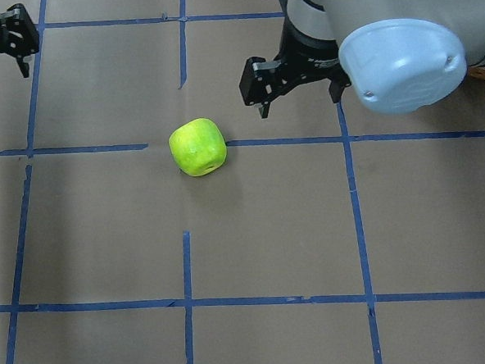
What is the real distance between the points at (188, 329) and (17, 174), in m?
0.347
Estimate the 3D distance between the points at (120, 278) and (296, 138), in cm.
33.6
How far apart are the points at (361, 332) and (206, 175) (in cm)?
30.2
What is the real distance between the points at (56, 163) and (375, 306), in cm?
50.6
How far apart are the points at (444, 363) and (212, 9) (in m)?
0.641
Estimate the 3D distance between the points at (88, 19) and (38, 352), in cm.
54.7
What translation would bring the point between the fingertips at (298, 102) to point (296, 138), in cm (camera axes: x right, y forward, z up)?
3.3, 16.0, -4.1
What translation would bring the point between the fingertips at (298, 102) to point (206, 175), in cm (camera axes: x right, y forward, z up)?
-10.6, 14.5, -9.6
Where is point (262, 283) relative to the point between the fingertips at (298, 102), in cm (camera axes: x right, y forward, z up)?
-3.3, 7.8, -24.3
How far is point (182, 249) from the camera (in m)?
0.817
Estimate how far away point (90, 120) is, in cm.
90.8
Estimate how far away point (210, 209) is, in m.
0.837
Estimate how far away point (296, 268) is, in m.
0.799
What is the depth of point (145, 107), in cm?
91.5
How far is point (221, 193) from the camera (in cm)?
84.7
